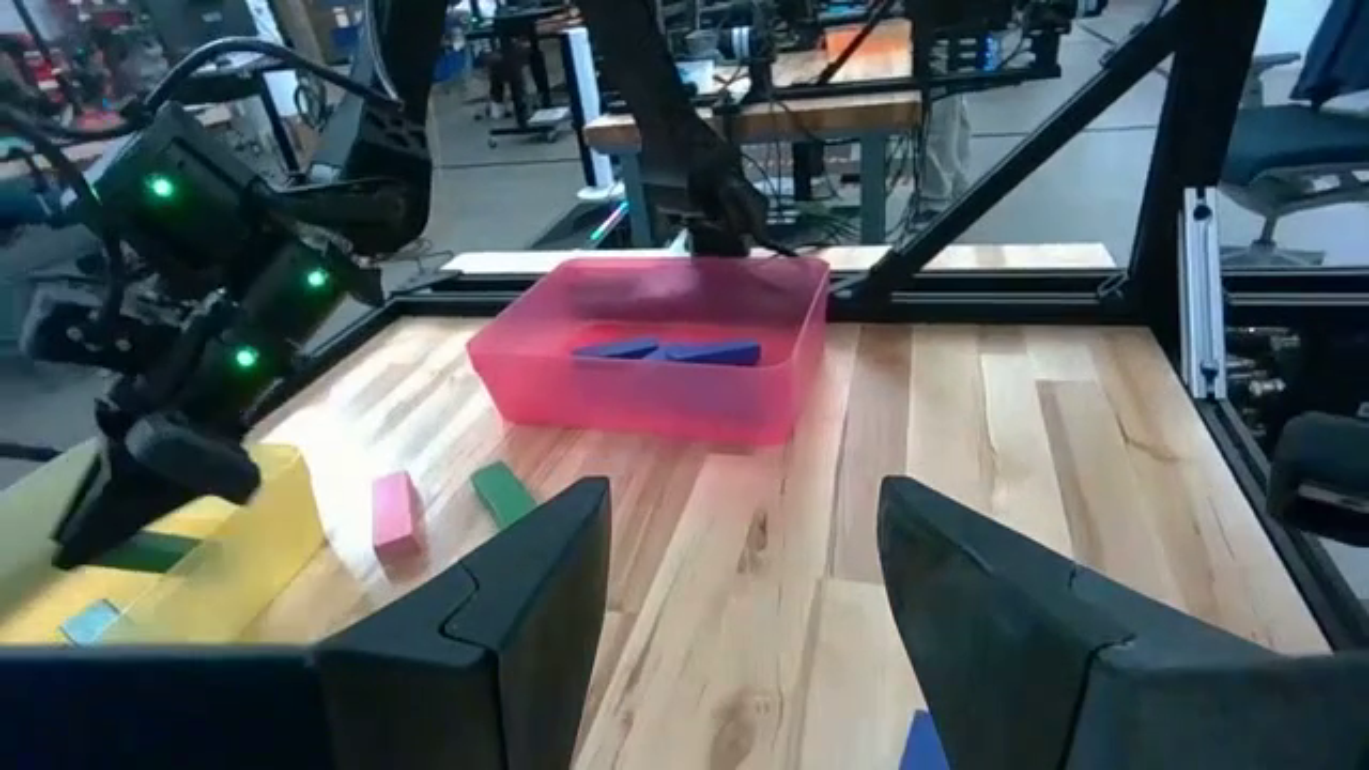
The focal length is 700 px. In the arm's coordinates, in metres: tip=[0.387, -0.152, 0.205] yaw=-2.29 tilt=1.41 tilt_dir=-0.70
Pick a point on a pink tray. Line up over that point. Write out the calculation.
Pink tray: pixel (642, 375)
Going straight down, the gripper lands: below the image
Gap right in the image ~ -0.061 m
Gap up in the image ~ 0.338 m
Image right, in the arm's axes = (cos(yaw), sin(yaw)) = (cos(-2.29), sin(-2.29)) = (-0.659, -0.752)
Image up, in the arm's axes = (-sin(yaw), cos(yaw)) = (0.752, -0.659)
Move = gap right * image right + gap up * image up = -0.061 * (-0.659, -0.752) + 0.338 * (0.752, -0.659) = (0.294, -0.177) m
New position = tip + move = (0.387, -0.152) + (0.294, -0.177) = (0.681, -0.329) m
Distance to move = sqrt(0.294**2 + (-0.177)**2) = 0.343 m
Lined up before the move (within 0.02 m)? 0.343 >= 0.02, so no
